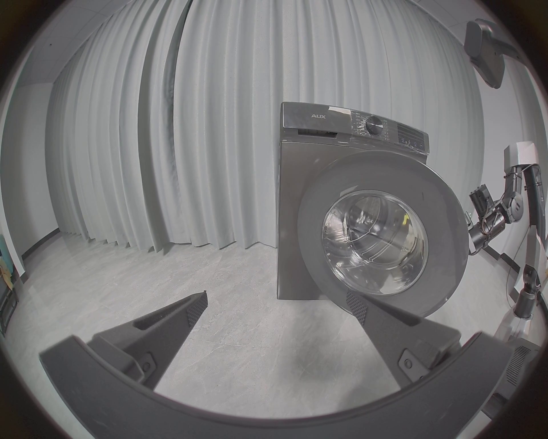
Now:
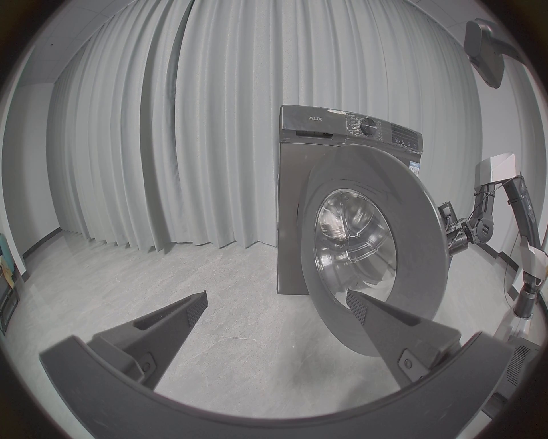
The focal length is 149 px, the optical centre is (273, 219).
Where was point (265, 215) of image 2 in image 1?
[265, 216]
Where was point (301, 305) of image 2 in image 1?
[302, 311]
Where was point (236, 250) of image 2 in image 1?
[236, 253]
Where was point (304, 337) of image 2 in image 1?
[305, 344]
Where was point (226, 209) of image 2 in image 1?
[225, 211]
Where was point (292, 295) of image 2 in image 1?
[293, 301]
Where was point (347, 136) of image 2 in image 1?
[352, 135]
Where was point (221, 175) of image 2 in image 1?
[220, 175]
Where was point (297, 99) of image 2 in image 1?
[298, 97]
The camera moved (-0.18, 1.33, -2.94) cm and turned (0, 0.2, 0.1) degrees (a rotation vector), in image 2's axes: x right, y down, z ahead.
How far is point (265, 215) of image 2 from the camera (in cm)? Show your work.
Same point in image 1: (265, 216)
Lens distortion: small
With the camera's turn undone = (265, 216) rotated by (0, -0.2, -0.1) degrees = (264, 216)
Parallax in x = 264 - 265 = -1 px, too small to triangulate
Depth by eye ~ 107.3 cm
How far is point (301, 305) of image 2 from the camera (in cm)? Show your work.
Same point in image 1: (302, 311)
Lens distortion: too large to triangulate
Depth by eye ~ 67.8 cm
